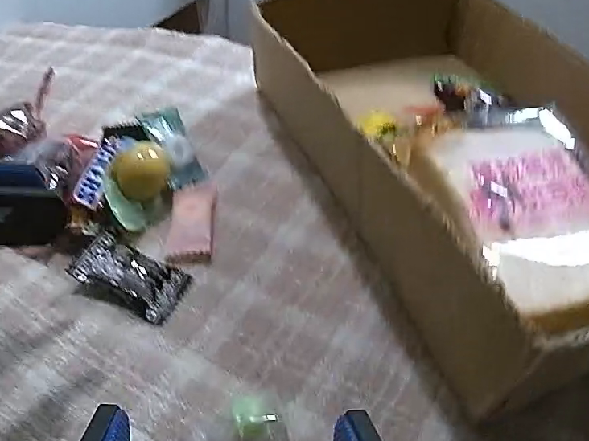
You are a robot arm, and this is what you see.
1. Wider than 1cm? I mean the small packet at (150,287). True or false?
true
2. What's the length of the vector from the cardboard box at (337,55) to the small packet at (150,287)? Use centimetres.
~20.9cm
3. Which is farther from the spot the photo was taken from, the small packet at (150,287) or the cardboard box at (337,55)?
the cardboard box
